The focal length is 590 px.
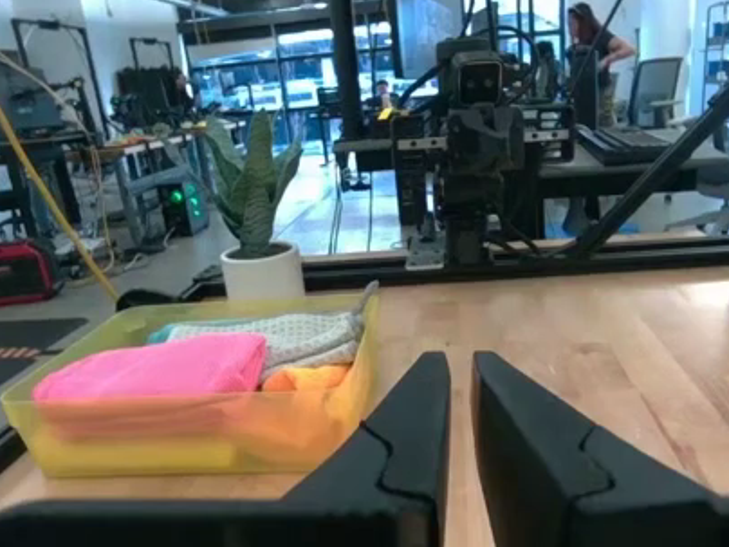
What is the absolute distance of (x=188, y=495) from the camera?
0.41 m

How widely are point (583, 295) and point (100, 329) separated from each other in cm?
52.0

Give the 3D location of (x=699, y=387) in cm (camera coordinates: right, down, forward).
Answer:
(27.3, 9.2, 45.3)

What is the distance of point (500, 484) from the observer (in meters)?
0.08

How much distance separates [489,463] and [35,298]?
14.344ft

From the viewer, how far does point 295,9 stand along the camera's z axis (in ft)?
14.95

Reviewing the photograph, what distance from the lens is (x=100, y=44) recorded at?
16.699ft

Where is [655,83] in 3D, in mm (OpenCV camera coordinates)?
(1850, -1201, 3570)

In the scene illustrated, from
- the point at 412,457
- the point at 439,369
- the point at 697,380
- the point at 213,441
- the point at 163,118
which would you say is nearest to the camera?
the point at 412,457

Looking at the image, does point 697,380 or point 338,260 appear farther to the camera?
point 338,260

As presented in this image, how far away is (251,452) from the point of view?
1.358ft

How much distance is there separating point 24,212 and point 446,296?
428.7 centimetres

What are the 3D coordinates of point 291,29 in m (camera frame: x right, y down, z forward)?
(-0.560, -1.904, 4.633)

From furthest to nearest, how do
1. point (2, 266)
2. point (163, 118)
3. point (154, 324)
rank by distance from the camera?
point (163, 118) > point (2, 266) > point (154, 324)

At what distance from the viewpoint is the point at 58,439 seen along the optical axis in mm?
432

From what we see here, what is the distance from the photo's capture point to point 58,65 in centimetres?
459.8

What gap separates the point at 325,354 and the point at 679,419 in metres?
0.27

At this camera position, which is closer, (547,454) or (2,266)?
(547,454)

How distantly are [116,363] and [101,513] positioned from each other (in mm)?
456

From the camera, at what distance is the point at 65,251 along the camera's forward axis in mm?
4287

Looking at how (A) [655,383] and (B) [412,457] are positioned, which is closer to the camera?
(B) [412,457]

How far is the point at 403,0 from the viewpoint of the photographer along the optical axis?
1326 millimetres

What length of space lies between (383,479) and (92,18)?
590.5 centimetres
